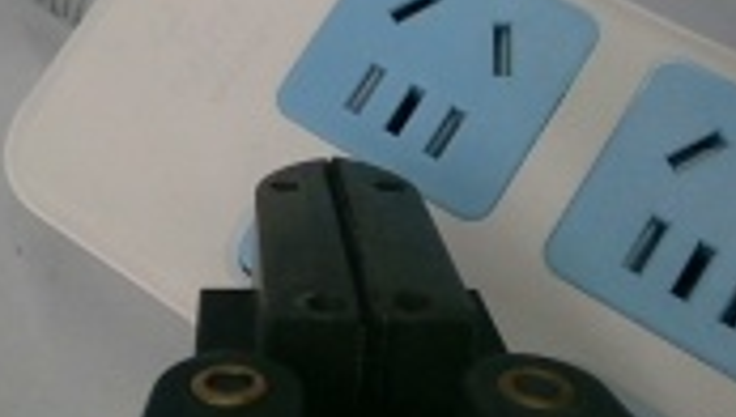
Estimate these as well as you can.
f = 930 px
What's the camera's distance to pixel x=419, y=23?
0.132 m.

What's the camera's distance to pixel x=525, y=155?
0.128 m.

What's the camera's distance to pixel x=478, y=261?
0.125 m.

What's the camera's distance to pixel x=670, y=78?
0.129 m.

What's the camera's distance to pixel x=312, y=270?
0.081 m.

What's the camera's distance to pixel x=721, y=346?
0.121 m.

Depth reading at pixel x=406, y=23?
0.133 m.

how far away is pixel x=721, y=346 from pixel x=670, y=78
0.035 m.

